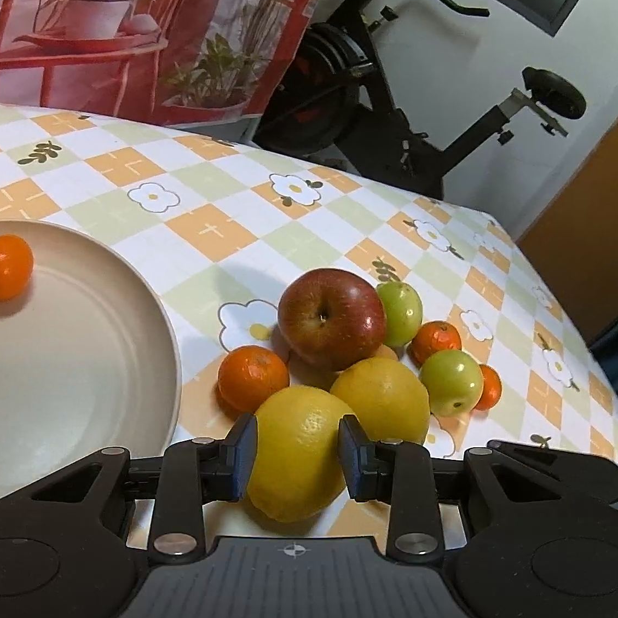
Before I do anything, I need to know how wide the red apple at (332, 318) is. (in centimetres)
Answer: 6.0 cm
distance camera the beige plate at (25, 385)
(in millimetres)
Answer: 173 mm
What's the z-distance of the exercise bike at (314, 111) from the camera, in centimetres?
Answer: 125.6 cm
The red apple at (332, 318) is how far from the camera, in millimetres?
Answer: 229 mm
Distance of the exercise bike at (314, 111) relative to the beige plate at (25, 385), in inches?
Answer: 52.7 in
